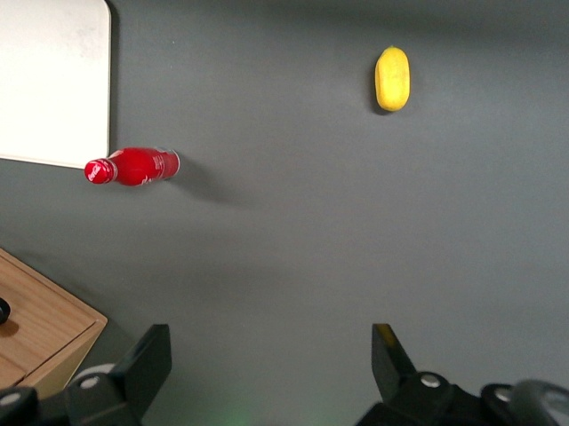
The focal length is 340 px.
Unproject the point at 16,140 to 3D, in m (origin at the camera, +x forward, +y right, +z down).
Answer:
(0.555, -0.445, -0.120)

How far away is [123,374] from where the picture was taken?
0.346ft

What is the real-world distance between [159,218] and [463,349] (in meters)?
0.576

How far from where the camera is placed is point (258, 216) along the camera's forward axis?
0.565 metres

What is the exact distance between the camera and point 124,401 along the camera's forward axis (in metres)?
0.083

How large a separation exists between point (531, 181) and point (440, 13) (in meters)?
0.294

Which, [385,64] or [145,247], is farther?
[145,247]

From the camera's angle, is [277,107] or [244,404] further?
[244,404]

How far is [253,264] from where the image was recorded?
0.583 meters

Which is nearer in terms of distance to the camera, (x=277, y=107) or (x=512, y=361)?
(x=277, y=107)

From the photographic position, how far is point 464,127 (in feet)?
1.722

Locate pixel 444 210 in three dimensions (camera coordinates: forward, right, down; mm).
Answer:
(552, 253, -4)

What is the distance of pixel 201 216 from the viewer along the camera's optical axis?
22.41 inches

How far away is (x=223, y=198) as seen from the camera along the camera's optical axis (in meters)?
0.562

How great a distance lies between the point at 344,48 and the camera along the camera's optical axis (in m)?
0.508

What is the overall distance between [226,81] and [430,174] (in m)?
0.351

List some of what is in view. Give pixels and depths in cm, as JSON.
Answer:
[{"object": "bottle", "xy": [133, 165], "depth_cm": 42.7}, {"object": "yellow lemon", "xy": [392, 79], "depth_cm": 46.7}]

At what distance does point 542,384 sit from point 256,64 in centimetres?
51.3
